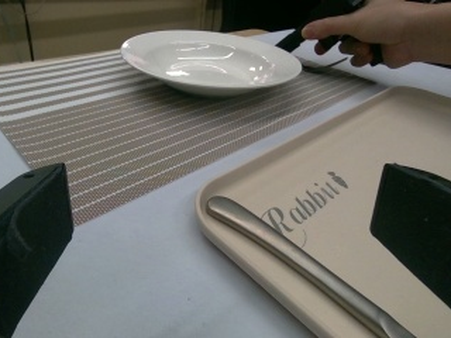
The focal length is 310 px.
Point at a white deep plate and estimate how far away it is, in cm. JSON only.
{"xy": [212, 64], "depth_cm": 42.2}
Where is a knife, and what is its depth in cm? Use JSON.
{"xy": [223, 207], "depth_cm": 19.1}
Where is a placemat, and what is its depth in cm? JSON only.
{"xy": [83, 113], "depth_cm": 29.5}
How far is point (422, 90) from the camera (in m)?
0.38
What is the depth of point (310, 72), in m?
0.45
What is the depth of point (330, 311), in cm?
14.6
